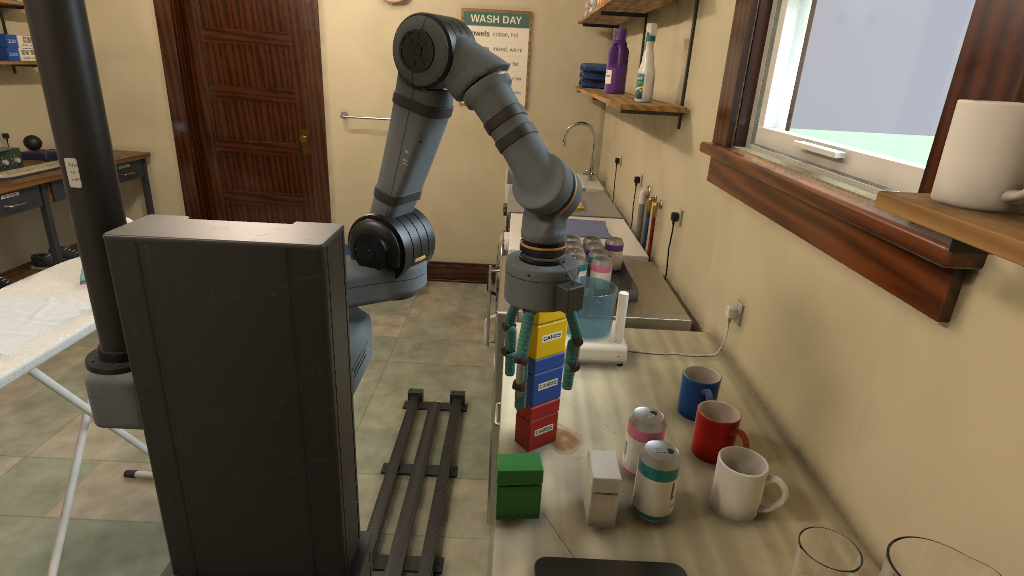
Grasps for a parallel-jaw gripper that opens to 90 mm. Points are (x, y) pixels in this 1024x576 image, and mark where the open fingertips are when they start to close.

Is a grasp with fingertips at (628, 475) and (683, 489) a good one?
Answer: No

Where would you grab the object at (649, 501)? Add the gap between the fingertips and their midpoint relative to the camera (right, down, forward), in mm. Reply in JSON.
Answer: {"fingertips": [[631, 461], [685, 474]], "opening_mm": 85, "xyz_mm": [235, 289, 939]}

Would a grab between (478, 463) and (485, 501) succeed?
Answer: No

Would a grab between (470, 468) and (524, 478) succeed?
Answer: No

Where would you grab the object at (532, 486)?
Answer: [[490, 482], [546, 481]]

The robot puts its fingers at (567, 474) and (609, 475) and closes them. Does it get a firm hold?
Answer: No

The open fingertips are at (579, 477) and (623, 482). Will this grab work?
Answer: Yes

